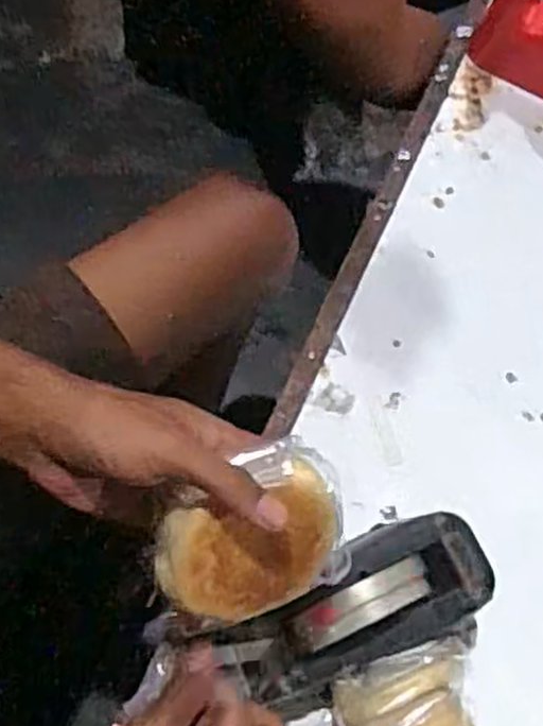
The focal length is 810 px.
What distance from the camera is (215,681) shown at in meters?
0.443

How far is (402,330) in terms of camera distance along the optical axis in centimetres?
71.8

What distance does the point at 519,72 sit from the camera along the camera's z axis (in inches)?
31.62

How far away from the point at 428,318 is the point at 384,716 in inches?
13.37

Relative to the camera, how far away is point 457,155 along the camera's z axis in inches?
30.82

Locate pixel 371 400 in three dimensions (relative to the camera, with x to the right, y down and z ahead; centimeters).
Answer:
(8.5, 3.1, 69.1)

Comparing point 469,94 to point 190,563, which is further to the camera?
point 469,94

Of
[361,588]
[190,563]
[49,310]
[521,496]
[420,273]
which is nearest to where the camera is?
[190,563]

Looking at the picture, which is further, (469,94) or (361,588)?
(469,94)

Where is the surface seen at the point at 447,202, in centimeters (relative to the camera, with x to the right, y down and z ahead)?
(16.6, -15.3, 76.5)

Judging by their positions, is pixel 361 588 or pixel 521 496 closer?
pixel 361 588

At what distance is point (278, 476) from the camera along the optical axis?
0.403m

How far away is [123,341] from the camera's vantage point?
0.598 metres

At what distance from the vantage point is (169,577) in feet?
1.361

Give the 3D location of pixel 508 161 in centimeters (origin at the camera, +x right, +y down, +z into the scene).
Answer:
(23.1, -19.6, 78.6)

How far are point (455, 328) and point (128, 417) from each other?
0.414 meters

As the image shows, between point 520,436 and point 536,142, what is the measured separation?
0.305 meters

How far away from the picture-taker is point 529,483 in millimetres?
672

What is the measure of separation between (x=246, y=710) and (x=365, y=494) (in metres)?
0.253

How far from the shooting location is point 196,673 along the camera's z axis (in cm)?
44.5

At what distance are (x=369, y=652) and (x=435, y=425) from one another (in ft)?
0.691

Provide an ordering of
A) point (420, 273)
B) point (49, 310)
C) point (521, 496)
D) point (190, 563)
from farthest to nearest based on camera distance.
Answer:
point (420, 273), point (521, 496), point (49, 310), point (190, 563)

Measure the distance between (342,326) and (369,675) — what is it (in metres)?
0.292
